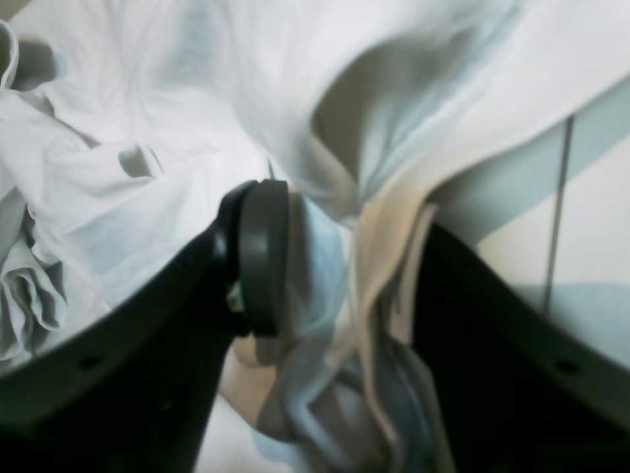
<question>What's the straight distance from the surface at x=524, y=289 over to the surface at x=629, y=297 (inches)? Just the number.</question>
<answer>0.9</answer>
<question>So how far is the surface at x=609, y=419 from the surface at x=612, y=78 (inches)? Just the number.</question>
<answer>3.0</answer>
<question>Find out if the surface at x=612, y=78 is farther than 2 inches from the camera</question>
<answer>Yes.</answer>
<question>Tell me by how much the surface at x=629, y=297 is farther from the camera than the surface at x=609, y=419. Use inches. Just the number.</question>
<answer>1.5</answer>
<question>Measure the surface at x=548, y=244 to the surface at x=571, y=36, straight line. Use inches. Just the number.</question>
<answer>1.9</answer>
